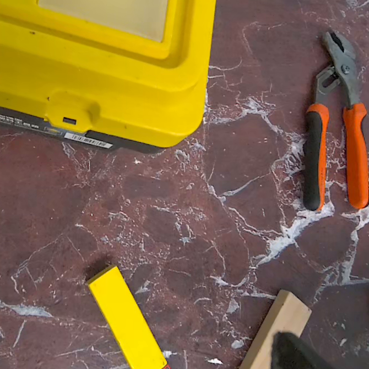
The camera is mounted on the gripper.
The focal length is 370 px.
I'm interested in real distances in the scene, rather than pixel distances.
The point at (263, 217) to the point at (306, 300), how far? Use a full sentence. In the real scene, the point at (263, 217) and the point at (306, 300) are separated by 3.5 inches, point to point.
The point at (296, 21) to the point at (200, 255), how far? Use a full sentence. In the real scene, the point at (296, 21) and the point at (200, 255) are separated by 11.3 inches, point to point.
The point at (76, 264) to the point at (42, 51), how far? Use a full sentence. In the real scene, the point at (76, 264) and the point at (42, 51) are separated by 8.5 inches, point to point.
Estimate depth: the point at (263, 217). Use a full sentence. The camera sees the point at (263, 217) at a depth of 16.8 inches.
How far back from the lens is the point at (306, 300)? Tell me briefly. The point at (306, 300) is at a depth of 17.2 inches.
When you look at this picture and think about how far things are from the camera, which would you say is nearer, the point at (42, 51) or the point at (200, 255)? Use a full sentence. Between the point at (42, 51) and the point at (200, 255), the one more in the foreground is the point at (42, 51).
